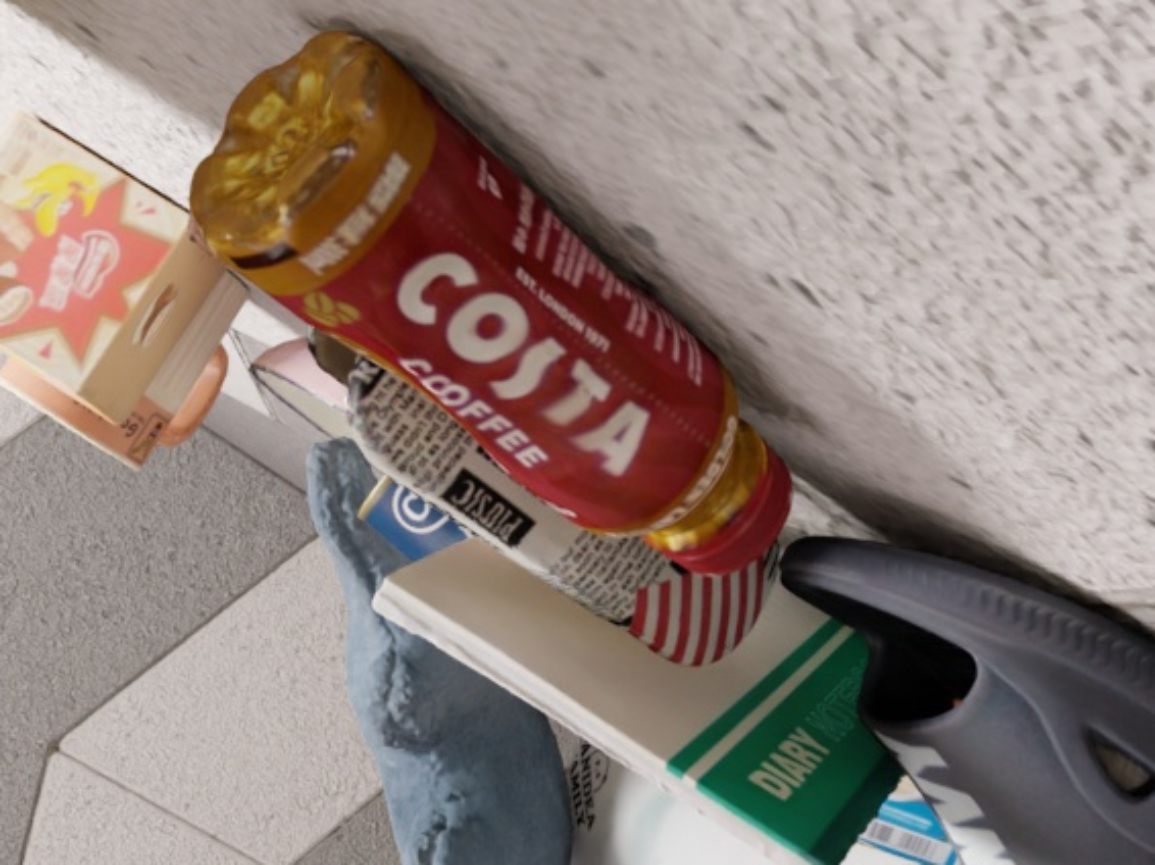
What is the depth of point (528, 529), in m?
0.495
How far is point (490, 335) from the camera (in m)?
0.423
